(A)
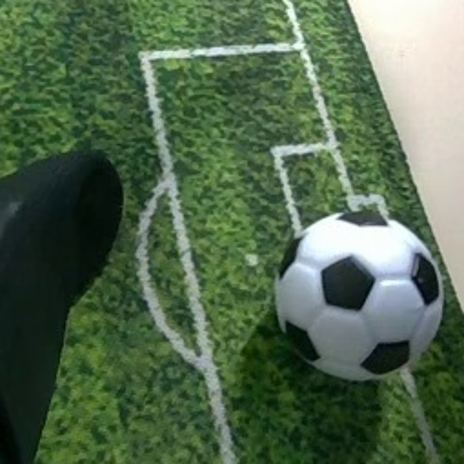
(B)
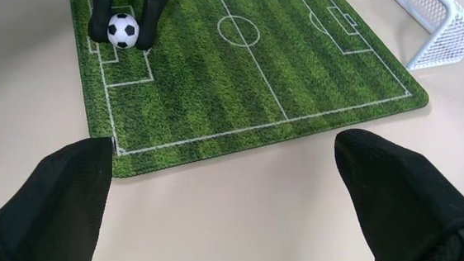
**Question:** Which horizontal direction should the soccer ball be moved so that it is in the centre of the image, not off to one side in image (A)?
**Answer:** left

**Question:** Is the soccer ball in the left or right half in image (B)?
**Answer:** left

